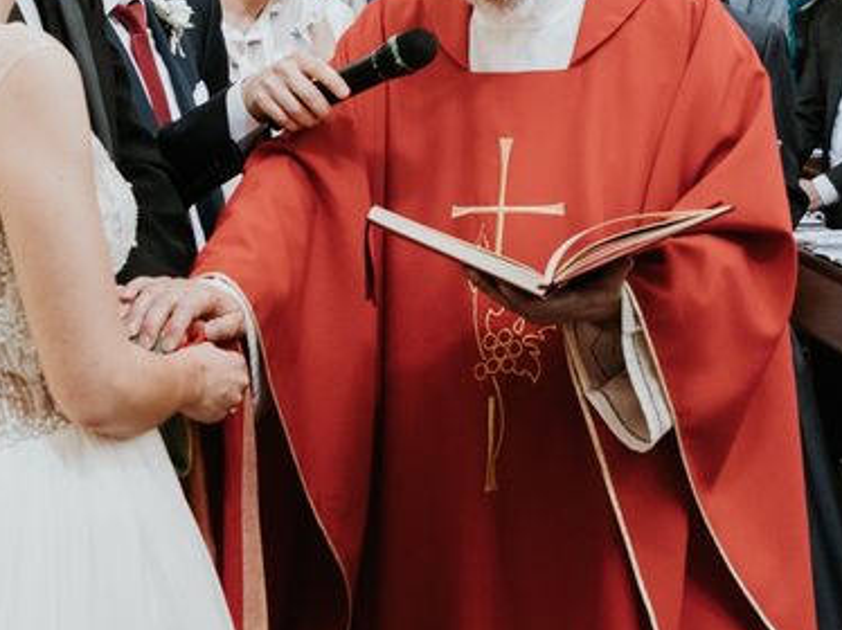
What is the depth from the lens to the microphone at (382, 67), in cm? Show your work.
Opposite edges: (341, 79), (438, 41)
Actual size parallel to the image plane ≈ 14.4 cm
Apparent size = sqrt((438 - 341)^2 + (79 - 41)^2) = 104 px
Focal length ≈ 2000 px
Distance = focal length * actual size / apparent size = 2000 * 14.4 / 104 = 276.9 cm
